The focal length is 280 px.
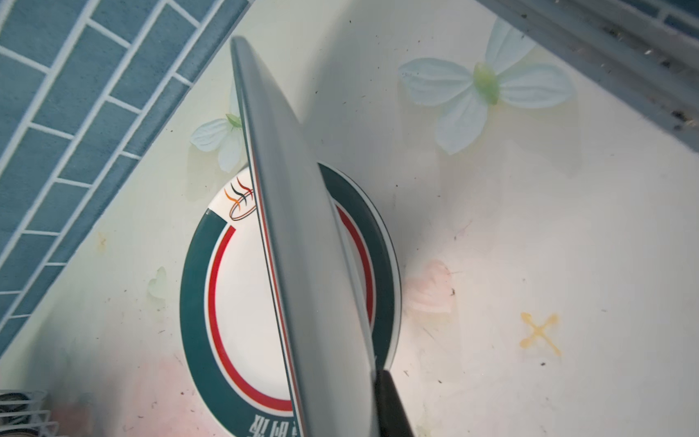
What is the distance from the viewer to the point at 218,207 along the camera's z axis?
0.829 ft

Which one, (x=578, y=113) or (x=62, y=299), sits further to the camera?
(x=62, y=299)

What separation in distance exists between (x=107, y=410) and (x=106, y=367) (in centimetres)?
4.4

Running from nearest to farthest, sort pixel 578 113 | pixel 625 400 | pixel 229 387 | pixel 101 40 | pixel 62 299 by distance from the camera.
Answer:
pixel 625 400 → pixel 578 113 → pixel 229 387 → pixel 101 40 → pixel 62 299

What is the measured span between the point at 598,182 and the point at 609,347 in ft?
0.29

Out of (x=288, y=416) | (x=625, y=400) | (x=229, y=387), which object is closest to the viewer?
(x=625, y=400)

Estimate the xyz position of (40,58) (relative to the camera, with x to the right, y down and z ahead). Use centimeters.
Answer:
(-29.6, -14.4, 28.6)

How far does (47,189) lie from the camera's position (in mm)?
366

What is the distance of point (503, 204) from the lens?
0.18 m

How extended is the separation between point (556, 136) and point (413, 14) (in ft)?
0.47

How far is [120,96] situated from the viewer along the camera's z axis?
342 millimetres

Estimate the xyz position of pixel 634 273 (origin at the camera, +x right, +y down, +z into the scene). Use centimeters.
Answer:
(15.6, 2.8, 14.2)

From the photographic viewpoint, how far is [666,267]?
0.14 meters

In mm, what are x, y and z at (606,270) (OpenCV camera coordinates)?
(145, 27, 148)

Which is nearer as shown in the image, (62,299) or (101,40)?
(101,40)

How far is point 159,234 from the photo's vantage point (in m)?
0.33

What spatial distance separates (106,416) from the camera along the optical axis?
1.059ft

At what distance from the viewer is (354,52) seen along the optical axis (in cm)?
24.7

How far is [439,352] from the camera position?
0.586 feet

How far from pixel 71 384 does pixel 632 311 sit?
57.5 cm

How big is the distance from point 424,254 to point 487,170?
6.8cm

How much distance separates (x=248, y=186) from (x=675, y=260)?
28.5cm

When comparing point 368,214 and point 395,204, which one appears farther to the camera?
point 395,204
